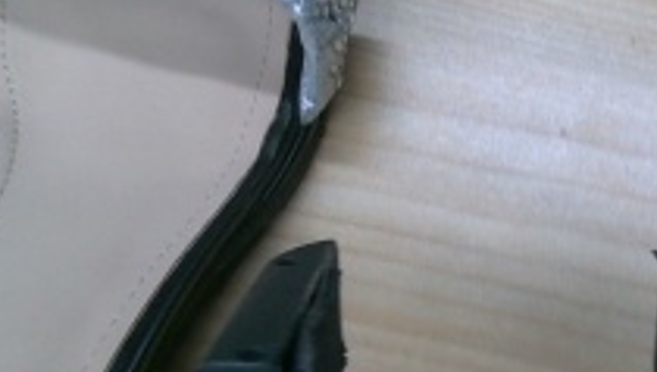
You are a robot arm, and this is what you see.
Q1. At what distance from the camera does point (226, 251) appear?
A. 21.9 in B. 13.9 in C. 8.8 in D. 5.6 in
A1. D

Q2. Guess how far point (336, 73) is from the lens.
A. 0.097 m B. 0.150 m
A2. B

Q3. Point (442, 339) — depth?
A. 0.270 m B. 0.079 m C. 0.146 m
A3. C

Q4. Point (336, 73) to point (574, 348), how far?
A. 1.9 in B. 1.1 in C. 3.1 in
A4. C

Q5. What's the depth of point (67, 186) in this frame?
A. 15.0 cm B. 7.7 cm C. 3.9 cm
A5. A

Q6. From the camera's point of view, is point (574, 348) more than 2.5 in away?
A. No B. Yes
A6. B

